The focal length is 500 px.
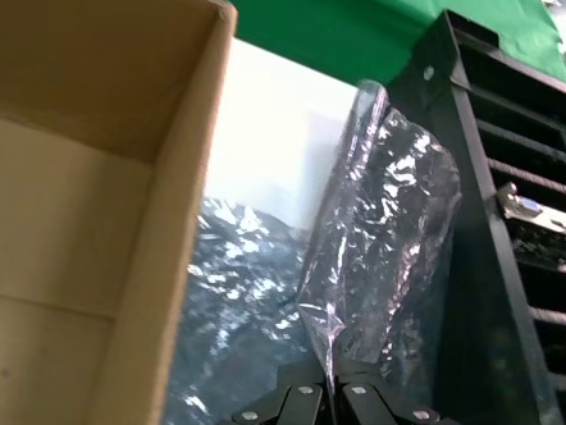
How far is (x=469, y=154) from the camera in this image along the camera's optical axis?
31.0 cm

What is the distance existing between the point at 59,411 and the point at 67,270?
0.081 meters

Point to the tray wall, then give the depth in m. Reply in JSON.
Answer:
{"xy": [446, 124], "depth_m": 0.339}

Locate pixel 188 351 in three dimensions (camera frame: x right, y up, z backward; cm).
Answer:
(-5.7, -8.5, -31.8)

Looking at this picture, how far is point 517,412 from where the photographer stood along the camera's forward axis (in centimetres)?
23.7

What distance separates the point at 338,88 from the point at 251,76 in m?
0.104

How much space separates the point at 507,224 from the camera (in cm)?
31.2

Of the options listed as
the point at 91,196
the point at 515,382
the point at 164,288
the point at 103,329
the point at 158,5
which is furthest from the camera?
the point at 91,196

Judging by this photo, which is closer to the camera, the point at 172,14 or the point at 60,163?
the point at 172,14

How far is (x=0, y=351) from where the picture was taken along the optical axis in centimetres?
28.7

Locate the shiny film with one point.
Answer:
(382, 240)

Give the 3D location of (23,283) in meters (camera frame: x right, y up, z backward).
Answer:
(-0.153, -0.042, -0.307)

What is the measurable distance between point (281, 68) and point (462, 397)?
362 millimetres

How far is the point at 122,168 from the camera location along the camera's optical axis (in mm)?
371

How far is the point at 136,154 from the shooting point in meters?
0.373

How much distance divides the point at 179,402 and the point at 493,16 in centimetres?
90.3

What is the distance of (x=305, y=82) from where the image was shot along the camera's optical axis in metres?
0.519

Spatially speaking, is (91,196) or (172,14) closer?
(172,14)

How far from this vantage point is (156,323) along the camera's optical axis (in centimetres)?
17.9
